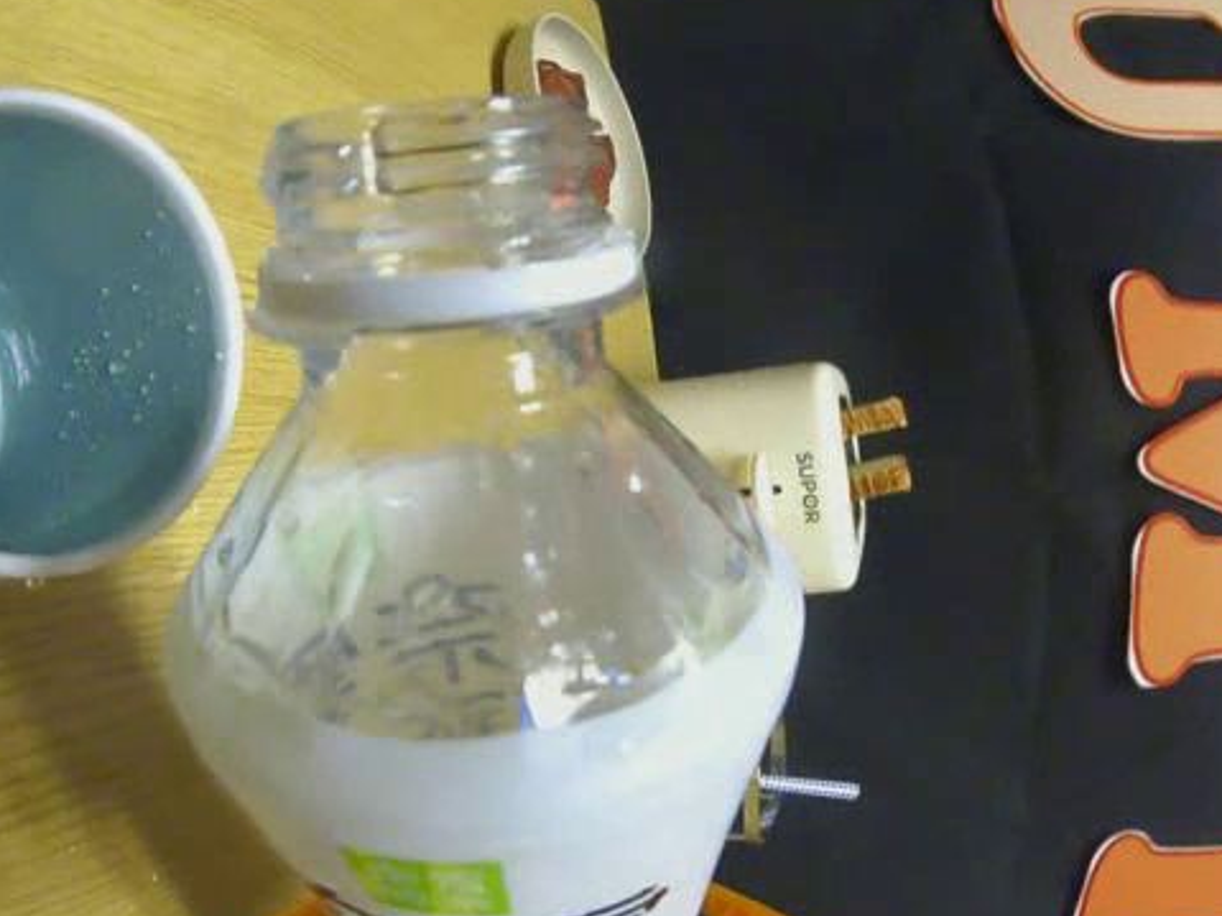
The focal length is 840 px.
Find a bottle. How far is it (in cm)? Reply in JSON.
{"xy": [491, 598], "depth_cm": 6.9}
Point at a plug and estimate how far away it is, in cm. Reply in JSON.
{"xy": [776, 419], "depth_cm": 38.1}
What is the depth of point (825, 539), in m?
0.380
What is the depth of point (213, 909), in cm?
23.0
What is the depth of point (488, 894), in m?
0.074
